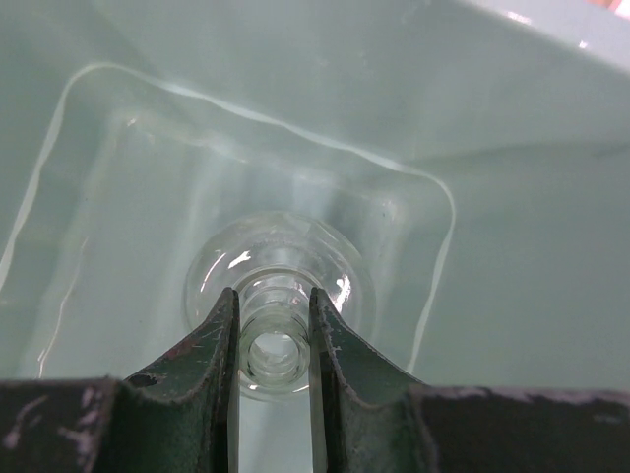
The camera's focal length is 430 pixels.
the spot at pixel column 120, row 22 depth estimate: 141 mm
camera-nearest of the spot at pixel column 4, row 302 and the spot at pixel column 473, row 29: The spot at pixel column 473, row 29
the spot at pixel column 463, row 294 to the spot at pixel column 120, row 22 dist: 164 mm
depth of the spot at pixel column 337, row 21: 112 mm
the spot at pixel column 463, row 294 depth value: 178 mm
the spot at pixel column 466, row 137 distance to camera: 153 mm
